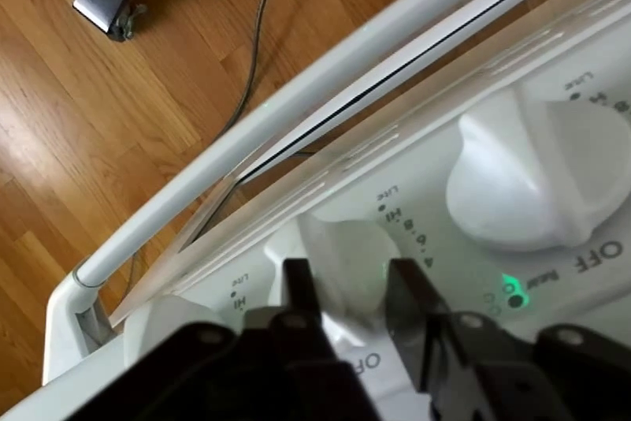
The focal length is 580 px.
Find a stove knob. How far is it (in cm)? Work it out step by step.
Pixel: (547, 167)
Endpoints: (458, 160), (629, 191)
Apparent size = sqrt((629 - 458)^2 + (191 - 160)^2) = 174 px
True size ≈ 4.6 cm
Depth = focal length * true size / apparent size = 580 * 4.6 / 174 = 15.3 cm
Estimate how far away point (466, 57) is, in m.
0.335
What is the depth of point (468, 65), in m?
0.314
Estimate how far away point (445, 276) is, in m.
0.176
